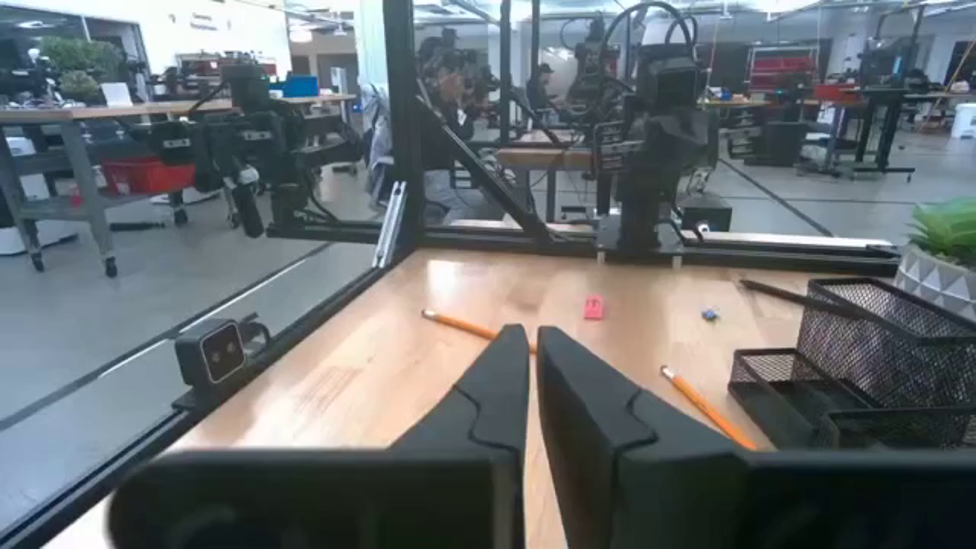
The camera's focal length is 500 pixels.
Operator: Which vertical direction in the image takes the gripper toward the black organizer located at (870, 388), down or up?
[A] down
[B] up
Robot: A
Operator: do the fingertips undershoot the black organizer located at (870, 388) when the gripper goes 30 centimetres forward?
[A] No
[B] Yes
Robot: A
Operator: Keeping the gripper fixed, which way in the image must the black organizer located at (870, 388) be moved to line up with it: left or right?
[A] left
[B] right
Robot: A
Operator: From the camera's view, to reach the pencil located at (682, 386), which way must the black organizer located at (870, 388) travel horizontally?
[A] right
[B] left
Robot: B
